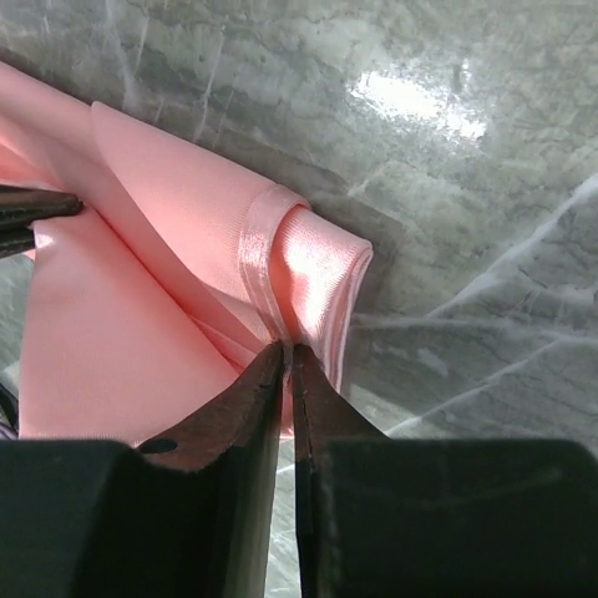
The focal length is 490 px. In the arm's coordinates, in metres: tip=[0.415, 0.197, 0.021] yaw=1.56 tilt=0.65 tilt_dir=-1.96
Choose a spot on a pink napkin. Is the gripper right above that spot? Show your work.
Pink napkin: pixel (191, 262)
Spot straight below the gripper: (300, 344)
Offset right in the image ≈ -0.023 m
Offset up in the image ≈ 0.031 m
Image right, in the arm's axes = (cos(yaw), sin(yaw)) = (cos(1.56), sin(1.56)) = (0.011, 1.000)
Image up, in the arm's axes = (-sin(yaw), cos(yaw)) = (-1.000, 0.011)
Move = offset right * image right + offset up * image up = -0.023 * (0.011, 1.000) + 0.031 * (-1.000, 0.011) = (-0.031, -0.023) m
Target = tip + move = (0.415, 0.197) + (-0.031, -0.023) = (0.384, 0.174) m
Distance to move = sqrt((-0.031)^2 + (-0.023)^2) = 0.039 m
Lined up (within 0.02 m)? 0.039 >= 0.02, so no
